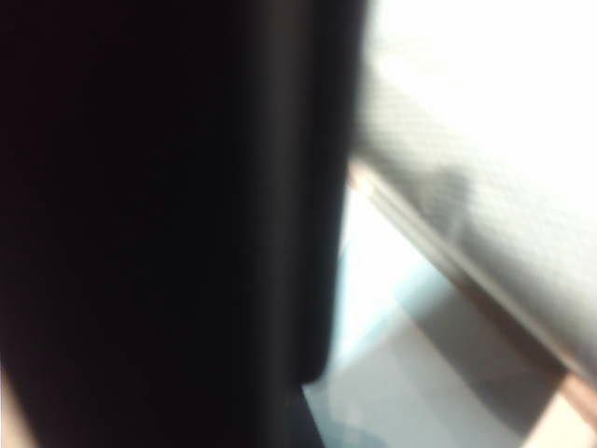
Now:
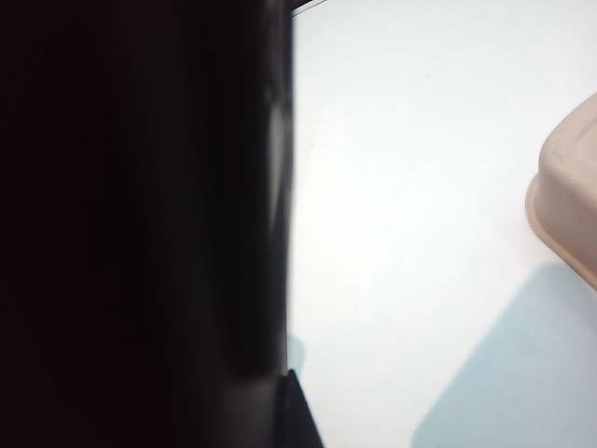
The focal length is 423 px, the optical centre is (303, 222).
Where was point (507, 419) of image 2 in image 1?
out of view
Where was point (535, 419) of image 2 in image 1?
out of view
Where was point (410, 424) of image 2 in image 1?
out of view
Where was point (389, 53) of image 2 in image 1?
out of view
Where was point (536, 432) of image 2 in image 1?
out of view
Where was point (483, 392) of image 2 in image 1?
out of view
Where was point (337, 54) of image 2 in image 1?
out of view
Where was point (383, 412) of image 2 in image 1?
out of view
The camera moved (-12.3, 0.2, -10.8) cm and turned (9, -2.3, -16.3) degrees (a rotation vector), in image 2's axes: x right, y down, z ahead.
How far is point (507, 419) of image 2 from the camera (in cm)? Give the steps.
Match in image 1: out of view, so can't triangulate
Depth ≈ 21.3 cm
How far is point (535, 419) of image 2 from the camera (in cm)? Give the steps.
Match in image 1: out of view, so can't triangulate
Depth ≈ 20.6 cm
